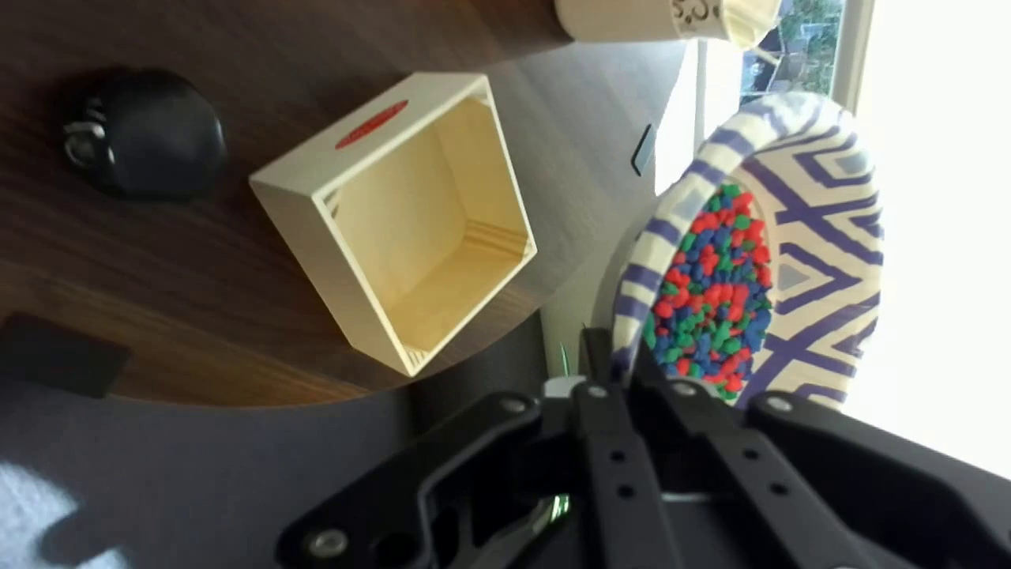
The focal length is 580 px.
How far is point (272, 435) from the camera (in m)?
1.009
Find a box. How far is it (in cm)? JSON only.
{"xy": [304, 253], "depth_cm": 32.4}
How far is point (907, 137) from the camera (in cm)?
80.6
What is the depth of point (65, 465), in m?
0.781
